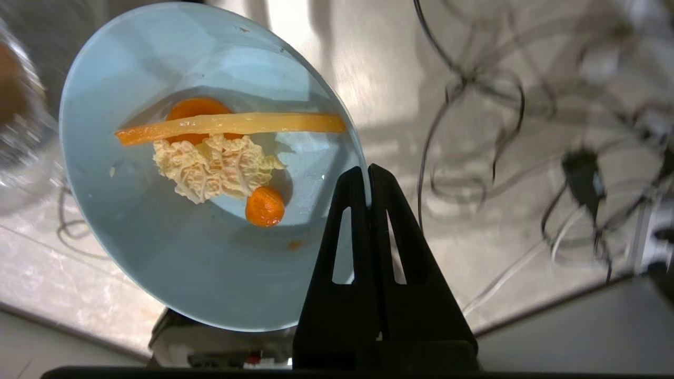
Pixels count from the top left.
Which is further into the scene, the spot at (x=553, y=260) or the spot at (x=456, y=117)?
the spot at (x=553, y=260)
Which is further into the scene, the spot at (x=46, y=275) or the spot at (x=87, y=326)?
the spot at (x=87, y=326)
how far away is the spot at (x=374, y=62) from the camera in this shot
21.3 inches
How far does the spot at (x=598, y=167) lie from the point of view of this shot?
24.5 inches
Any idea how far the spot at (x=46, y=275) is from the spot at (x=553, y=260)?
51.9 inches
